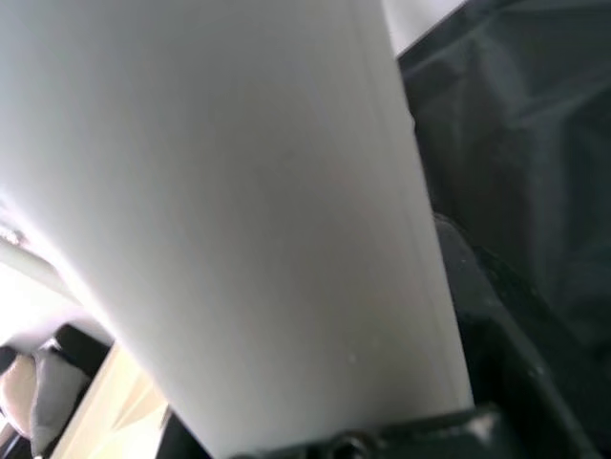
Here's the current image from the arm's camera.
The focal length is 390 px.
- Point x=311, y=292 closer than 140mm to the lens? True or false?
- True
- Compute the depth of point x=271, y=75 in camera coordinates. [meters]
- 0.051m
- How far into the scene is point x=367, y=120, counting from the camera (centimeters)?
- 5.4cm
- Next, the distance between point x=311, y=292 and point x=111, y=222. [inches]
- 1.2in
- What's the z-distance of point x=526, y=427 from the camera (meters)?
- 0.064m
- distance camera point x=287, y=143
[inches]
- 2.1in
